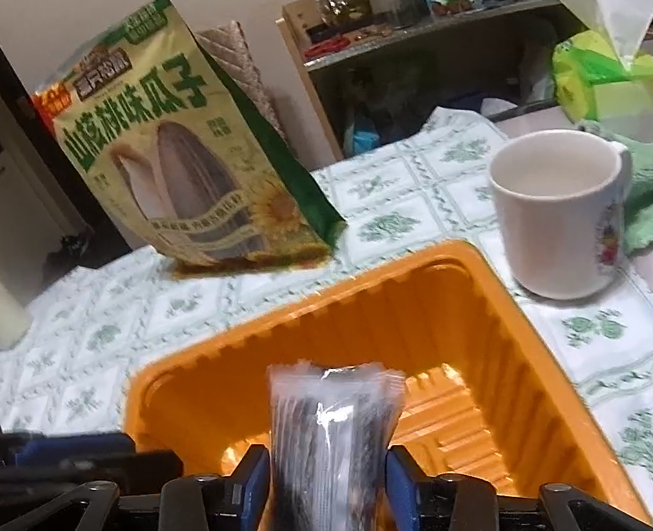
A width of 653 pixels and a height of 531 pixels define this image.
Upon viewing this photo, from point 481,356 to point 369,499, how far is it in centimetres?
13.5

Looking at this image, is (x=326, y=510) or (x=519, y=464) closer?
(x=326, y=510)

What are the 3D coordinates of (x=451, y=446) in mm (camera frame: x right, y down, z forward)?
(66, 93, 233)

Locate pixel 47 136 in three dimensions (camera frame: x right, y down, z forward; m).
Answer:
(-1.804, -0.912, 2.718)

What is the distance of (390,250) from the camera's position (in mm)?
384

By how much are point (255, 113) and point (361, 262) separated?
14.3 cm

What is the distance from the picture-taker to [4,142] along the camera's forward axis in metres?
2.535

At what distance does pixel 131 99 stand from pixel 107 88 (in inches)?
1.02

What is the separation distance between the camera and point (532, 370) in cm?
18.0

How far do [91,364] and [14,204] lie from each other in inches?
107.26

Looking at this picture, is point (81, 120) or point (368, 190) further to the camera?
point (368, 190)

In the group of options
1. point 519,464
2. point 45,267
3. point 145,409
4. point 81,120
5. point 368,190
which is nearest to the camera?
point 519,464

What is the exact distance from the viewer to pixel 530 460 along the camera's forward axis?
0.604 ft

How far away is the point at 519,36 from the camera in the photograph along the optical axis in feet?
3.548

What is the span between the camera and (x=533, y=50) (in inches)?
39.37

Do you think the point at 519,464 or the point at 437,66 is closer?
the point at 519,464

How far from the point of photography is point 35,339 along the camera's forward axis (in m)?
0.521

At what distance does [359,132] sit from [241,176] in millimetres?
755

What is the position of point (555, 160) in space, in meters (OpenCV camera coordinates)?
(0.144, -0.071, 0.279)

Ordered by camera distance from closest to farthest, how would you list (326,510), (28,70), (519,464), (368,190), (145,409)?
(326,510)
(519,464)
(145,409)
(368,190)
(28,70)

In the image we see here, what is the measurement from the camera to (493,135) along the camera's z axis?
1.508 feet

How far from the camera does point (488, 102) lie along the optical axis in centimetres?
100.9

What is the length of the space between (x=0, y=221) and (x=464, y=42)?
258.1 centimetres
